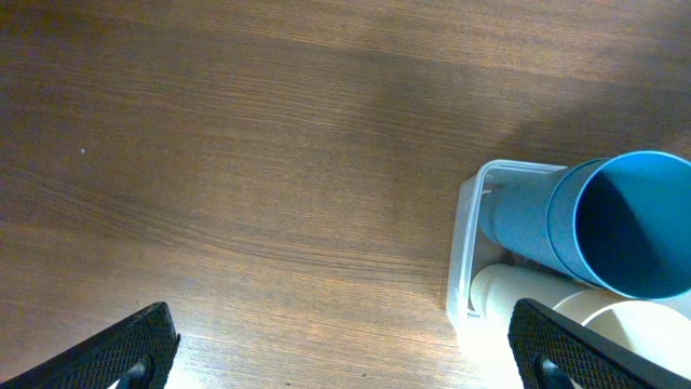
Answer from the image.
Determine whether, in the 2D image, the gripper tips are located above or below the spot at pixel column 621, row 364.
In the 2D image, the gripper tips are above the spot at pixel column 621, row 364.
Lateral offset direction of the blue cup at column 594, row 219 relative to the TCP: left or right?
To line up with the blue cup at column 594, row 219, the gripper must shift right.
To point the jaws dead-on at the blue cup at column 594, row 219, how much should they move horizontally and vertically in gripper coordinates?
Aligning the claw with the blue cup at column 594, row 219 in the gripper's own frame takes 8.4 in to the right and 3.1 in down.
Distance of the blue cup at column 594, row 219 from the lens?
The blue cup at column 594, row 219 has a depth from the camera of 11.7 in.
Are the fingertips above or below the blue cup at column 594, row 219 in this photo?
The fingertips appear below the blue cup at column 594, row 219 in the photo.
